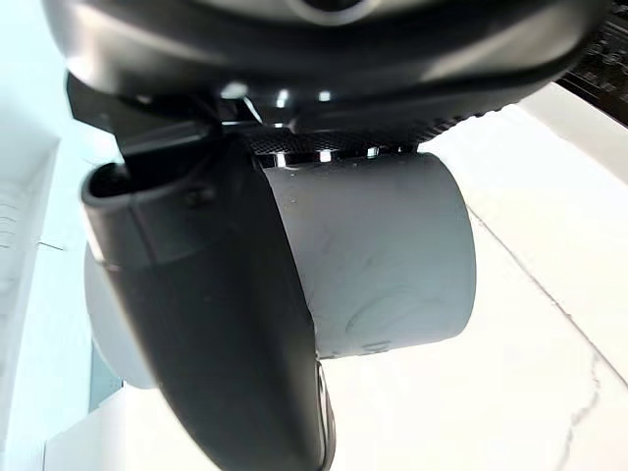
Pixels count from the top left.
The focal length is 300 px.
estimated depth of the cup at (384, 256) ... 8.3 cm.
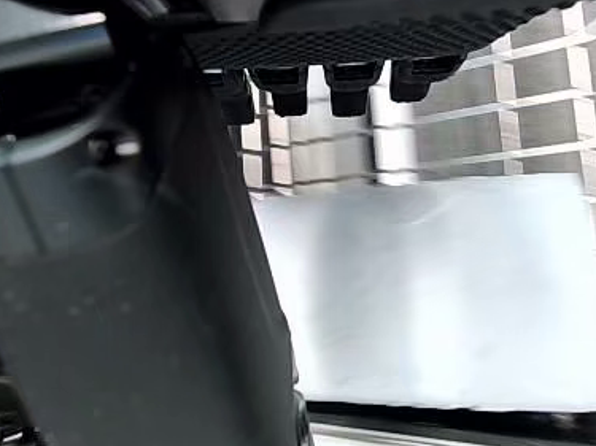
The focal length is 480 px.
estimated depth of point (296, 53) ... 7.8 cm.
